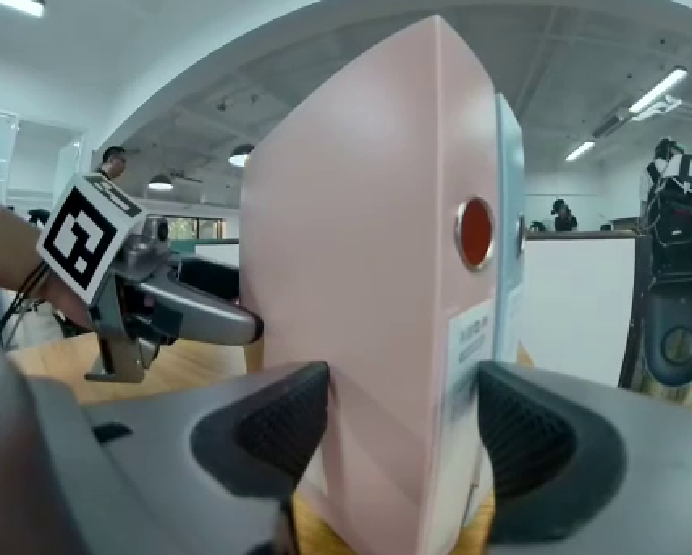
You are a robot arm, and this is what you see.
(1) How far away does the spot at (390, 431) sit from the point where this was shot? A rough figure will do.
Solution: It's 3 inches away.
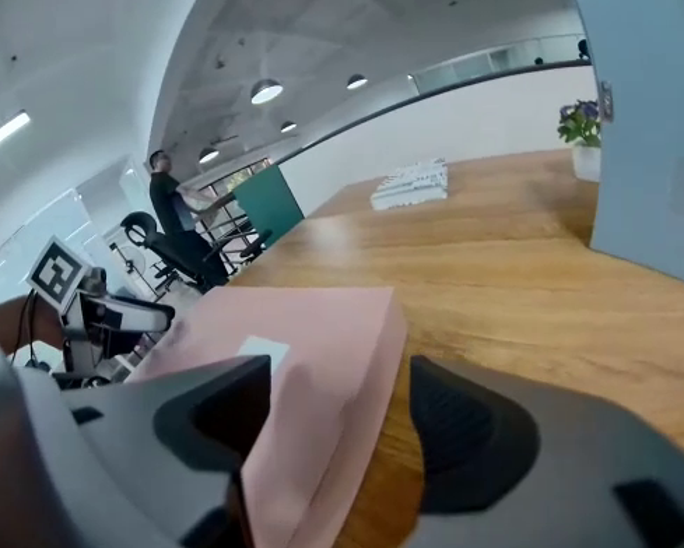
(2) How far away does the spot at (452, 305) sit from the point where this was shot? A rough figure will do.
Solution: It's 8 inches away.
